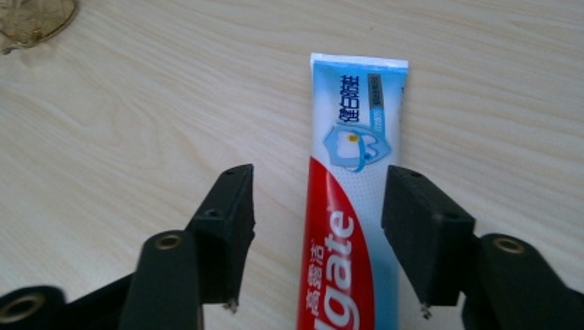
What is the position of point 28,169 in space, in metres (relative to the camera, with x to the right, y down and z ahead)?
(-0.171, 0.003, 0.196)

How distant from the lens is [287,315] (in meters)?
0.140

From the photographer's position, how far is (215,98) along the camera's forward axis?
0.659ft

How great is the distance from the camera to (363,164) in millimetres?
138

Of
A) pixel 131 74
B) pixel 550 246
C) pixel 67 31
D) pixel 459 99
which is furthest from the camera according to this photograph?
pixel 67 31

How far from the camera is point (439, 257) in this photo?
0.232 feet

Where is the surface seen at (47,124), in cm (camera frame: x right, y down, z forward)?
(-17.1, -2.8, 21.0)

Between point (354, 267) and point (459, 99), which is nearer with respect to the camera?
point (354, 267)

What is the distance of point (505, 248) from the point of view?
0.065 meters

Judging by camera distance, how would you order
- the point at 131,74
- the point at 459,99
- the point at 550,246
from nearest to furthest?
the point at 550,246, the point at 459,99, the point at 131,74

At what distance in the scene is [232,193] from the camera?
83 millimetres

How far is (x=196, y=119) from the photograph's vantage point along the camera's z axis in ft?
0.641

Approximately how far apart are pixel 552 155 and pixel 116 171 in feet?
0.794

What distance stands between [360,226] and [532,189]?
0.095 meters

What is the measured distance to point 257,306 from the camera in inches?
5.65

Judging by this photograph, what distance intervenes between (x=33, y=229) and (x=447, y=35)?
11.05 inches

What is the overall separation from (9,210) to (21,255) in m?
0.034

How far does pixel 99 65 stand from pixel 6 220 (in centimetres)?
12.2

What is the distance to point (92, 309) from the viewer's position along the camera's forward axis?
0.060m

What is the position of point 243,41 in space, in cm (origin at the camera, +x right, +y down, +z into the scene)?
(-3.5, -8.9, 22.0)

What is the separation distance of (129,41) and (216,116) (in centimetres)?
11.2

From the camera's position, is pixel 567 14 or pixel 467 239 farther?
pixel 567 14

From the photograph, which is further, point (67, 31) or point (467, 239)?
point (67, 31)
